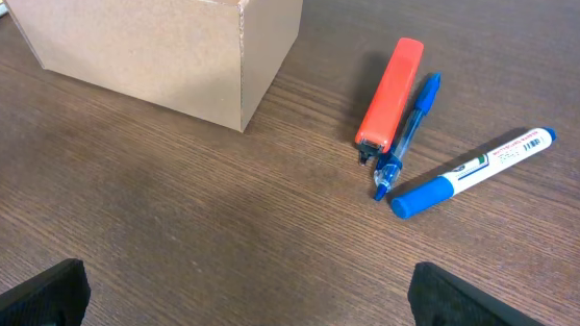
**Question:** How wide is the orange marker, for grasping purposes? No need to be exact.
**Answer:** Width-wise, the orange marker comes in at 2 cm.

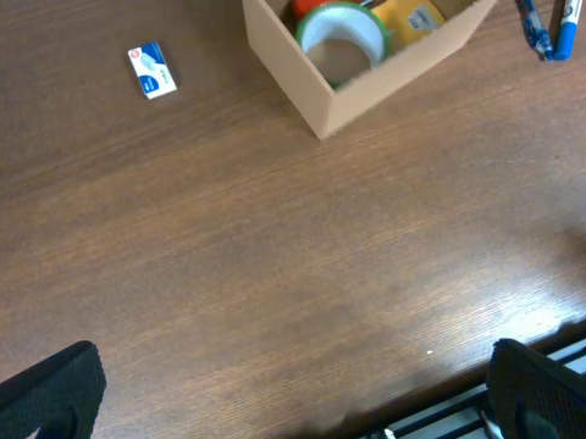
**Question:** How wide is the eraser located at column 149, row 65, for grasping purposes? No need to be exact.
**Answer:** Width-wise, the eraser located at column 149, row 65 comes in at 3 cm.

